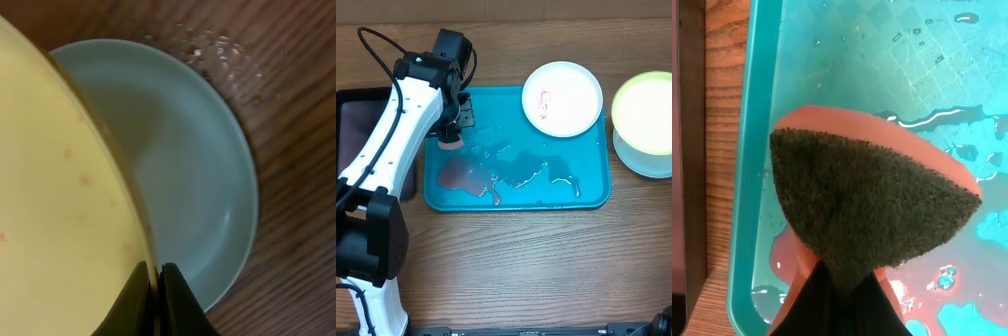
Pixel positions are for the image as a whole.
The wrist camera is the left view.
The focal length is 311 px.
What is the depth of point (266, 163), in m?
0.179
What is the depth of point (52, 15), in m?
0.206
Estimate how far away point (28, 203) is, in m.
0.120
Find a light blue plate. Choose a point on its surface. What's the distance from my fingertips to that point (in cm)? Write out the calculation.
Where the fingertips would meet: at (155, 281), depth ≈ 9.5 cm
Light blue plate: at (186, 160), depth ≈ 19.1 cm
Forward = object depth - fingertip depth = 19.1 - 9.5 = 9.6 cm
Right of the fingertips ≈ 1.9 cm
Down from the fingertips ≈ -3.9 cm
Straight-line distance = sqrt(forward^2 + right^2 + down^2) = sqrt(9.6^2 + 1.9^2 + (-3.9)^2) = 10.5 cm
